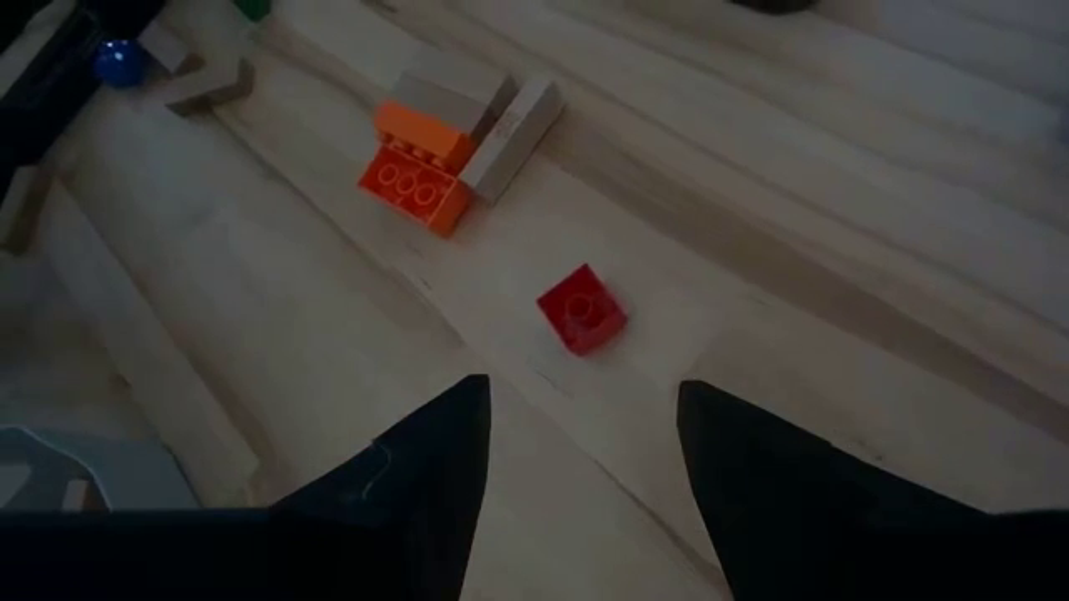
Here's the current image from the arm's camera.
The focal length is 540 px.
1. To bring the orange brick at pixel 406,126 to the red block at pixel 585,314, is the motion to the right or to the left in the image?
right
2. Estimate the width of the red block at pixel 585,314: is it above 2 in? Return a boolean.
False
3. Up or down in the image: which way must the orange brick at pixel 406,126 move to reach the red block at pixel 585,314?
down
